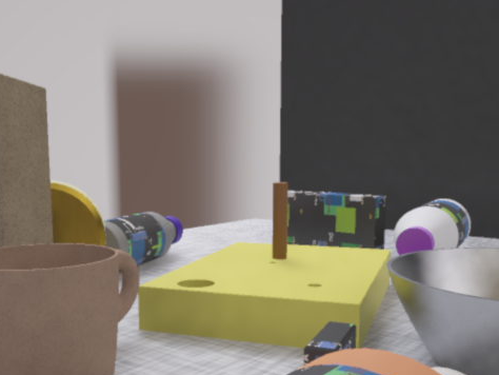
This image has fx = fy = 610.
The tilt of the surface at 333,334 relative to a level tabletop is 0°.
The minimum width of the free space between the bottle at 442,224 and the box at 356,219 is 1.5 cm.
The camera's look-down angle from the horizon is 4°.
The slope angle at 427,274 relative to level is 65°.
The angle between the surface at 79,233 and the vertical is 0°.
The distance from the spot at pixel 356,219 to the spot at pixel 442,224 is 8.7 cm.
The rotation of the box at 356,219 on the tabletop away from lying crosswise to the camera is 39°.
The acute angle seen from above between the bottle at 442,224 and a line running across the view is 64°.
